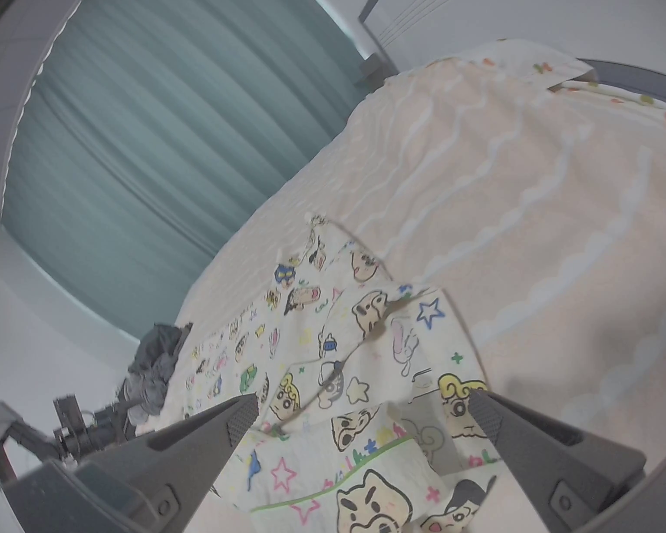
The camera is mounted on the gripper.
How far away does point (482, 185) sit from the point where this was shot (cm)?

20.3 cm

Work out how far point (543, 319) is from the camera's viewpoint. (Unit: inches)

4.2 in

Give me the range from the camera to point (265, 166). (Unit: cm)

147.9 cm

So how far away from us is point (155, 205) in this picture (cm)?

144.7 cm

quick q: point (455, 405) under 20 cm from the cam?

yes

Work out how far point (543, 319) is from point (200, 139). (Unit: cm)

181.1 cm

